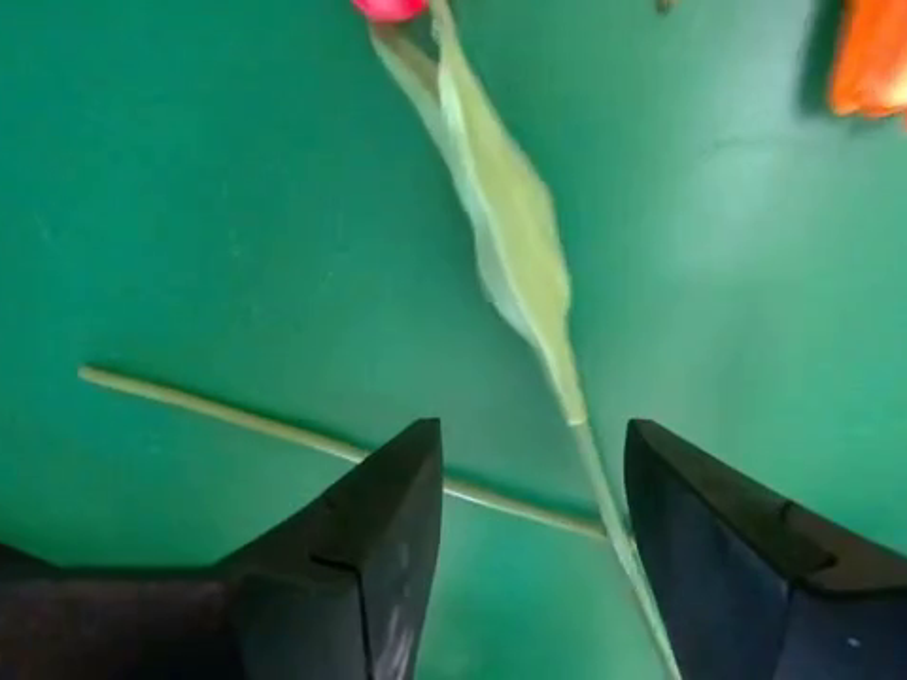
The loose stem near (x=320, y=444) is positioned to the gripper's left.
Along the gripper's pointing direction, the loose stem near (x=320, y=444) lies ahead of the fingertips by 9 cm.
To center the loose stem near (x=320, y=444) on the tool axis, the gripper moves 6 cm left and 5 cm down.
